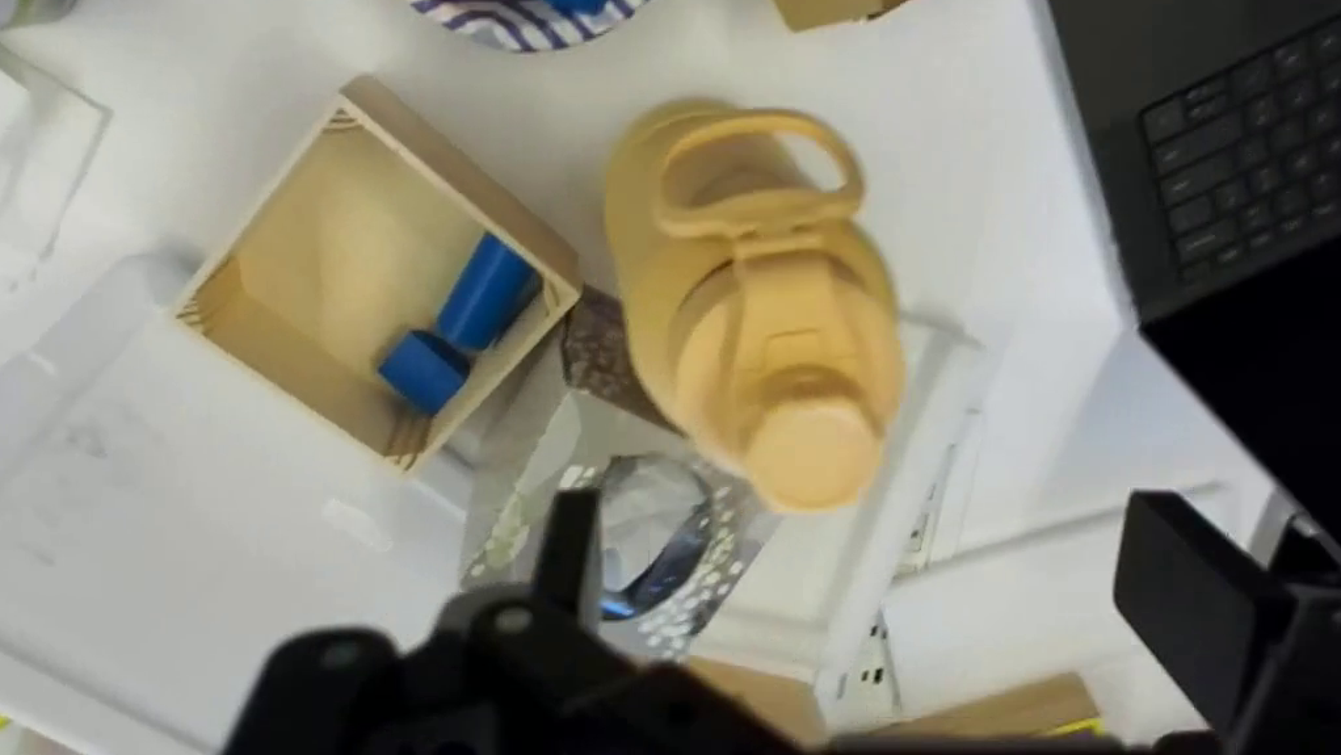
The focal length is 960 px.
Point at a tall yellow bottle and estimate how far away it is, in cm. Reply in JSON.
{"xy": [748, 294], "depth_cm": 28.5}
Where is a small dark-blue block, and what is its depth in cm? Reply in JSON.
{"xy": [423, 369], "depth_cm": 49.7}
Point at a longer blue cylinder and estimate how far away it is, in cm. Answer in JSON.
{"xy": [487, 294], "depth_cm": 47.6}
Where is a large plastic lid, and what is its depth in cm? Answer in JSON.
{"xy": [197, 504], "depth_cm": 53.8}
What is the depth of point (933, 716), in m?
0.71
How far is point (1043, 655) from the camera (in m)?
0.69
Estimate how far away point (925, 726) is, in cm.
70.5
